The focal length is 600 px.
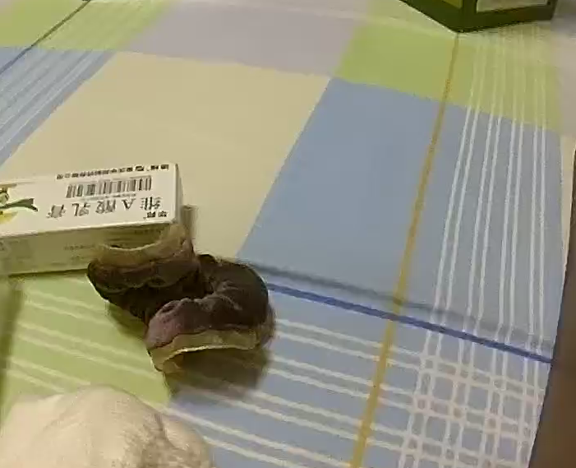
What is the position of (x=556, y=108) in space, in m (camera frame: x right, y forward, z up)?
(0.180, 0.377, 0.089)

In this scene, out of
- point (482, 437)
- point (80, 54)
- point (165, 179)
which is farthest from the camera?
point (80, 54)

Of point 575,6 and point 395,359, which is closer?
point 395,359

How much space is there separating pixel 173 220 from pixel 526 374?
6.01 inches

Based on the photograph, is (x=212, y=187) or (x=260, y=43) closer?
(x=212, y=187)

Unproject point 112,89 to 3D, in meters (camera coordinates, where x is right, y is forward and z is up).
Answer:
(-0.102, 0.358, 0.091)

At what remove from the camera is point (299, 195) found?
293 mm

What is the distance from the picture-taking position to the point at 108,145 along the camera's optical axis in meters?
0.32

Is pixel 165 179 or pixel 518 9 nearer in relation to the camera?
pixel 165 179

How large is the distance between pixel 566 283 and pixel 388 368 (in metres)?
0.10

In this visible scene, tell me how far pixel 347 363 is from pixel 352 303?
0.03 metres

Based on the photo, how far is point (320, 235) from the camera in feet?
0.90

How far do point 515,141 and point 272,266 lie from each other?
178mm

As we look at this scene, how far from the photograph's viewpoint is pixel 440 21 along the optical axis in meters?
0.45

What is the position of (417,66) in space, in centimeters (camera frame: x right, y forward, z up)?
(8.8, 39.5, 11.2)

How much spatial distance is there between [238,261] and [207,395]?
0.07m

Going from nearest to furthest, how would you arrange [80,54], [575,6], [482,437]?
[482,437], [80,54], [575,6]

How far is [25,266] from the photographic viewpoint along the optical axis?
24.4 cm

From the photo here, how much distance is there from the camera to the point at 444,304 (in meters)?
0.25

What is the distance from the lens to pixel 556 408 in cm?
19.3

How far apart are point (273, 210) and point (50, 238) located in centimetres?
10.1

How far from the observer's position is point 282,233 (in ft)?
0.90

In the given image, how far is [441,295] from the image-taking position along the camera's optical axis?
255 millimetres
